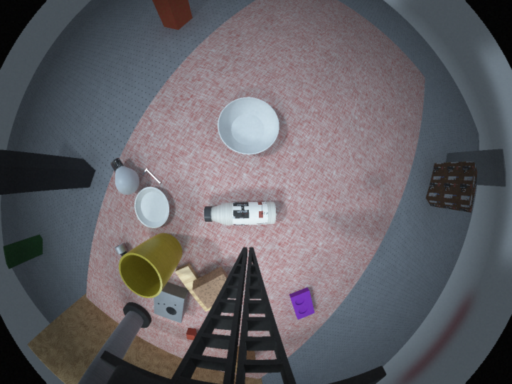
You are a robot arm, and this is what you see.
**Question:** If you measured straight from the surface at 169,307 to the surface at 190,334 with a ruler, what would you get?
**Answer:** around 4.1 inches

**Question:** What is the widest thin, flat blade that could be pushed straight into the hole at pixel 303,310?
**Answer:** around 1.0 inches

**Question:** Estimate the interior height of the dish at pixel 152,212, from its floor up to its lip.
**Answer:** around 0.4 inches

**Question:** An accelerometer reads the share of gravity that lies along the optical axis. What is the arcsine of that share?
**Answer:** around 83 deg

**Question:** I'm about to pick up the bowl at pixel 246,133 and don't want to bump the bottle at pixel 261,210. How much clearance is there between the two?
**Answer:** around 3.5 inches

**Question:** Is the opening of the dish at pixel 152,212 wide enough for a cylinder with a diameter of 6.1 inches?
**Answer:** no

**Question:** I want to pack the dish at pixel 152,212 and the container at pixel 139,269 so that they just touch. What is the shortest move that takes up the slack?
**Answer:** around 0.6 inches

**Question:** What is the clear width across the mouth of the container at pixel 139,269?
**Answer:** around 3.1 inches

